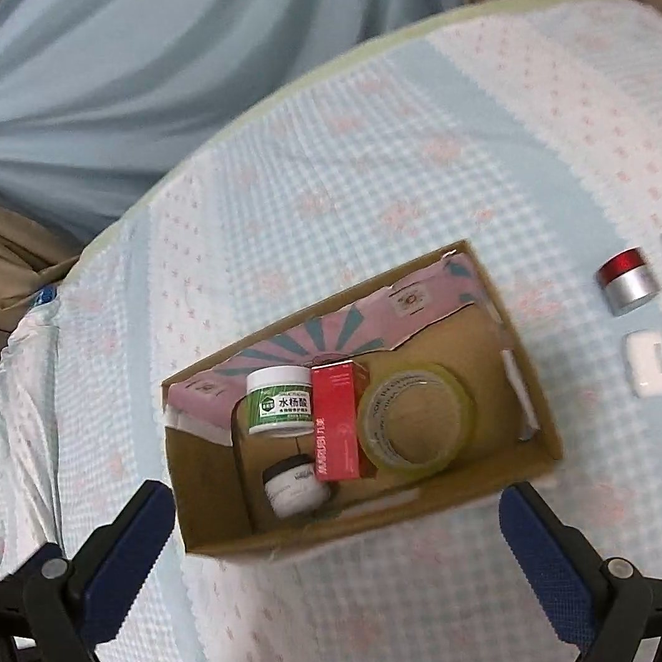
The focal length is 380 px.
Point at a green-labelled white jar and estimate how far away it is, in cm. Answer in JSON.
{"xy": [278, 410], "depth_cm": 33.0}
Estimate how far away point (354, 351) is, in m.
0.342
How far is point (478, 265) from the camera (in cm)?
23.3
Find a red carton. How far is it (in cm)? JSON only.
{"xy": [336, 424], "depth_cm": 32.3}
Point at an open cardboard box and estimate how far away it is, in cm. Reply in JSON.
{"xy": [210, 487], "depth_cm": 35.7}
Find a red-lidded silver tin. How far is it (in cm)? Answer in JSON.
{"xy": [627, 281], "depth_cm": 23.7}
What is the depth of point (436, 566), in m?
0.289
